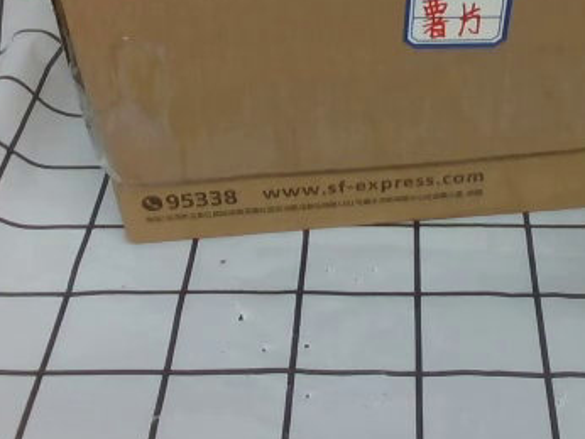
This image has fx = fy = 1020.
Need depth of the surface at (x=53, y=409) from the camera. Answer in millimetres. ~381 millimetres.
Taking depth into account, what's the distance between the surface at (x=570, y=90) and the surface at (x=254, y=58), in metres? ~0.123 metres.
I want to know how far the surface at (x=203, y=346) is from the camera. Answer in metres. ~0.397 metres.
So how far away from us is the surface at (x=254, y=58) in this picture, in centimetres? ~36.9 centimetres.
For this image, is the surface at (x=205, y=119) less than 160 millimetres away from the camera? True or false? False.
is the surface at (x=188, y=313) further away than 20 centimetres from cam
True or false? True.
